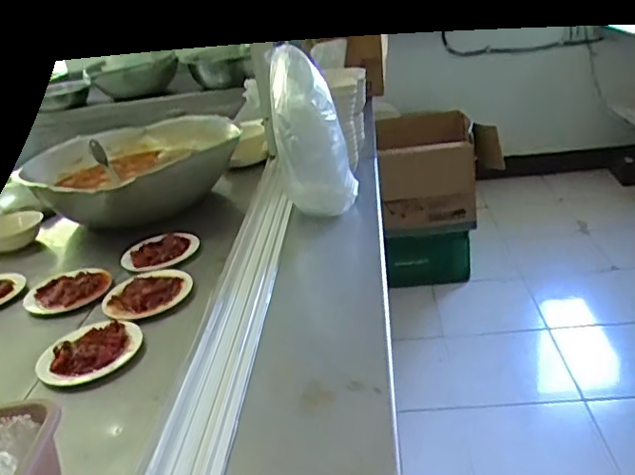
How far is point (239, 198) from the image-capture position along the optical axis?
58.36 inches

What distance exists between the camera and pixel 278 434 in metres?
0.660

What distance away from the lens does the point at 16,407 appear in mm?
600

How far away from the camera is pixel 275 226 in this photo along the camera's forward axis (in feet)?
3.892

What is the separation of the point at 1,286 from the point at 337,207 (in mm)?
656

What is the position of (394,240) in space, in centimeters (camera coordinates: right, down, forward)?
(31.7, 1.4, 243.3)

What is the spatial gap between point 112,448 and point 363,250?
64.5 cm

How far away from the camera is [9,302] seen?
105.1 centimetres

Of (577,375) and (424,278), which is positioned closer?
(577,375)

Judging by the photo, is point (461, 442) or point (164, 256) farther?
point (461, 442)

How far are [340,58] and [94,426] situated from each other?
137.8cm

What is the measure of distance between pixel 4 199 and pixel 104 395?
3.370 feet

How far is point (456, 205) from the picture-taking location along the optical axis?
95.31 inches

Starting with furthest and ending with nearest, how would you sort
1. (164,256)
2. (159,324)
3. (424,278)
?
(424,278) → (164,256) → (159,324)

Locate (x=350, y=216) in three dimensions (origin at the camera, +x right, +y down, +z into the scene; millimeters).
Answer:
(65, -43, 1170)

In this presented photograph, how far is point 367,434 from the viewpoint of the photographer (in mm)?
650

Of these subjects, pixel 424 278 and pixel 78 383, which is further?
pixel 424 278

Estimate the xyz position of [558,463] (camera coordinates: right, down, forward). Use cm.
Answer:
(69.3, 65.0, 169.0)

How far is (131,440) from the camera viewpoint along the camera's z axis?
2.269 ft

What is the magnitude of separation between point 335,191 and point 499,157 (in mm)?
1652

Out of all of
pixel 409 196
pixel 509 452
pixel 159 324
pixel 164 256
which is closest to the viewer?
pixel 159 324

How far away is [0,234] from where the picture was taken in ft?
4.264

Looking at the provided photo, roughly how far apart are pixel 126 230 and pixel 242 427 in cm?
75.6
